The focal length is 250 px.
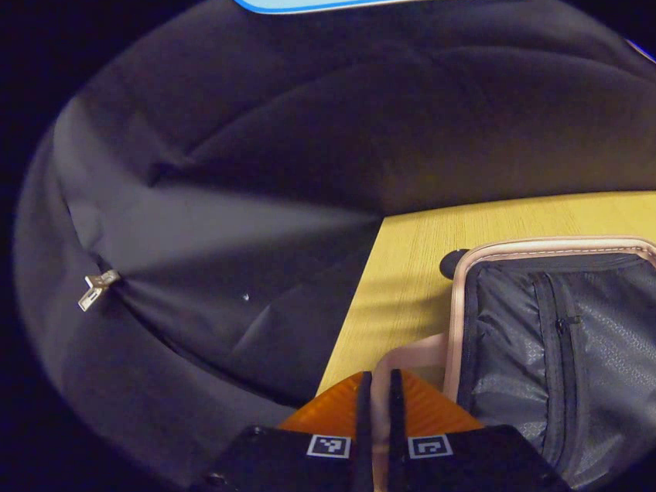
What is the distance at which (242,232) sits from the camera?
398 millimetres

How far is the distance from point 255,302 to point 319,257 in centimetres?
16.5

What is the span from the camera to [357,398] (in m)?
0.10

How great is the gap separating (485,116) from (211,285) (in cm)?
50.9

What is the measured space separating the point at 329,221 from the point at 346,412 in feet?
1.11

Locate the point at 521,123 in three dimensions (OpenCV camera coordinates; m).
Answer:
(0.193, -0.157, 0.173)

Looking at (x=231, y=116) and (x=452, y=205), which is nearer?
(x=231, y=116)

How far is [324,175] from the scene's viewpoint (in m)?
0.33

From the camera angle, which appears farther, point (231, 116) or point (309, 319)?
point (309, 319)

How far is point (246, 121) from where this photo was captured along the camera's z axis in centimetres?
26.1

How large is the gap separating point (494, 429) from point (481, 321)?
104mm

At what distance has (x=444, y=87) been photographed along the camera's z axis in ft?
0.57

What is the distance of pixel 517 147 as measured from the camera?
20.2cm

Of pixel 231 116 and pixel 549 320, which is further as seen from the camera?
pixel 231 116

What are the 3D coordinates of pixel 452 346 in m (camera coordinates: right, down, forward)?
(0.078, 0.074, 0.132)

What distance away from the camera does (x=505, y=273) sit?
159 mm

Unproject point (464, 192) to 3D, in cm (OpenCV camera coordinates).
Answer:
(18.4, -8.8, 29.7)

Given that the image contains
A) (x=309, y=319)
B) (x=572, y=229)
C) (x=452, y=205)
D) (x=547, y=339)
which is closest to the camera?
(x=547, y=339)

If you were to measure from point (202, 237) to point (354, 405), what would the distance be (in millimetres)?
395

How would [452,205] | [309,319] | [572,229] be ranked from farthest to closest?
1. [309,319]
2. [452,205]
3. [572,229]

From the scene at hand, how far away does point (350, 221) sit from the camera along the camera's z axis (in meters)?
0.40

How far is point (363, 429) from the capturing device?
0.07 metres

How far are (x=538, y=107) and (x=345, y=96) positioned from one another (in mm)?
204
